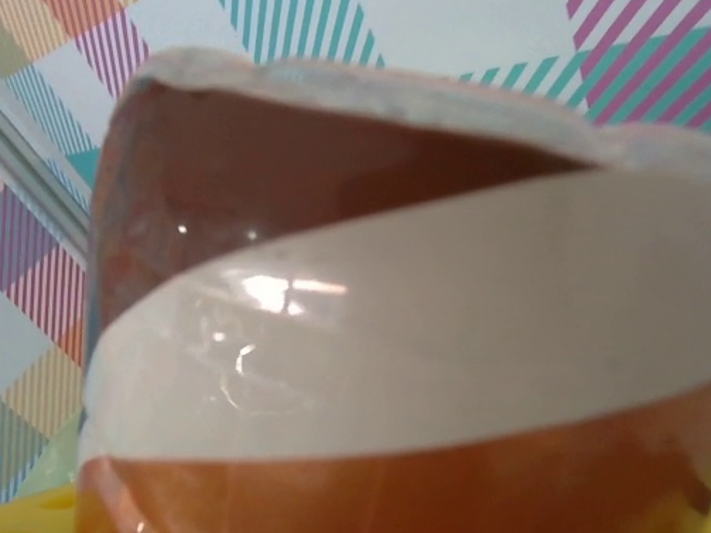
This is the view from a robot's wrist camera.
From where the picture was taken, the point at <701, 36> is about twenty centimetres away.
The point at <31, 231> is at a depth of sixty-three centimetres.
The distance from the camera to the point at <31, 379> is sixty-four centimetres.
